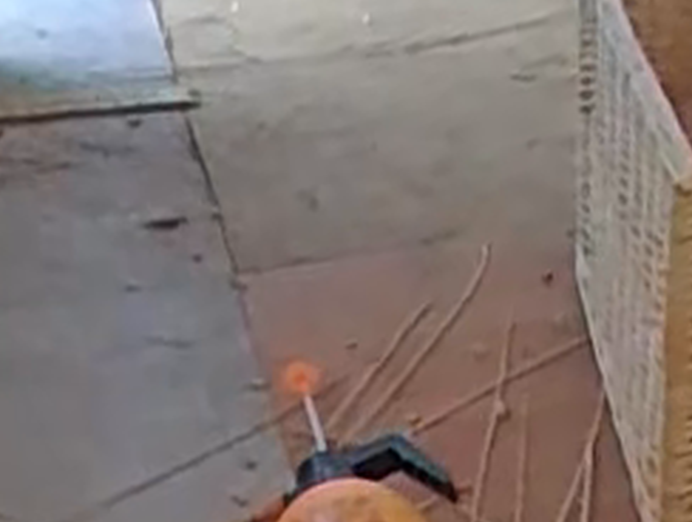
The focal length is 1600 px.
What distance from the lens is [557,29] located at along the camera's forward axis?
2.564 metres

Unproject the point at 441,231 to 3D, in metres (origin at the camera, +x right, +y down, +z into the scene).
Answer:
(0.118, -0.037, 1.993)

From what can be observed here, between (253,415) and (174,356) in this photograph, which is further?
(174,356)

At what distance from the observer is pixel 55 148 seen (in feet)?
7.110

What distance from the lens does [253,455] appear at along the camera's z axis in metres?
1.503

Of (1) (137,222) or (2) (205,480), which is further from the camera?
(1) (137,222)

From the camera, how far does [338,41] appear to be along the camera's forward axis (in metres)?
2.704

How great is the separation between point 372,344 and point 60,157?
2.187 ft

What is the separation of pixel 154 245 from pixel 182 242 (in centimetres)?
3.5

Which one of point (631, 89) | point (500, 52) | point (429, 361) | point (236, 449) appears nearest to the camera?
point (631, 89)

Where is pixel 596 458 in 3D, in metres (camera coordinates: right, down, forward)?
(0.231, 0.181, 1.459)

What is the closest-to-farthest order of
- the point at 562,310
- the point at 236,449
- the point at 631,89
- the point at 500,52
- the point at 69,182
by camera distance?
the point at 631,89, the point at 236,449, the point at 562,310, the point at 69,182, the point at 500,52

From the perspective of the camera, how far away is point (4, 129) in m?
2.172

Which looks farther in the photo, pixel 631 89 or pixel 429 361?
pixel 429 361

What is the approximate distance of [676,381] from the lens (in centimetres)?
122.9

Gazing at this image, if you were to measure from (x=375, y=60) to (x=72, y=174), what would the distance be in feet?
2.159

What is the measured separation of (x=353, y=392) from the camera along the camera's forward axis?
162.8 centimetres

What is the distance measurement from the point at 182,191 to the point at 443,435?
74.0 centimetres

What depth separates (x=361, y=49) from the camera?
2685 mm

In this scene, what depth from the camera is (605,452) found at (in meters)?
1.454

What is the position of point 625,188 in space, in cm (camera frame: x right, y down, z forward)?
(25.4, -6.6, 145.3)

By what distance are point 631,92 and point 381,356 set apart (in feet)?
1.531

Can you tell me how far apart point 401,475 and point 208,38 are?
1558 millimetres
